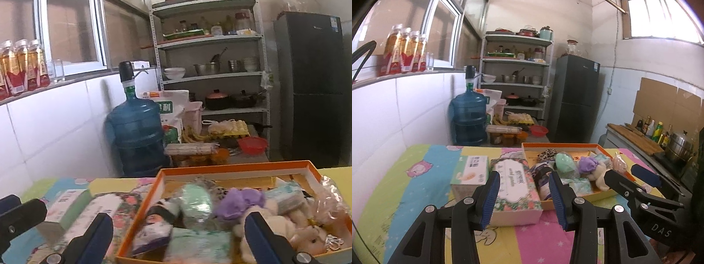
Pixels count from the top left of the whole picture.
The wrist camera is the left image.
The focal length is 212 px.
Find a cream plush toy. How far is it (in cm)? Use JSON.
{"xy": [289, 229], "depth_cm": 18.6}
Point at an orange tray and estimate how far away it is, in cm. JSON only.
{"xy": [338, 257], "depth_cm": 16.8}
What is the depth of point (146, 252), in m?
0.221
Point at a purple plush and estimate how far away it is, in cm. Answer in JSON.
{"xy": [239, 202], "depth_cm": 22.4}
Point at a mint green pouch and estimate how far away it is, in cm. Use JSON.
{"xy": [198, 204], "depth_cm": 26.0}
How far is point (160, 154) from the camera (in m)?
1.085
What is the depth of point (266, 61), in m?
1.596
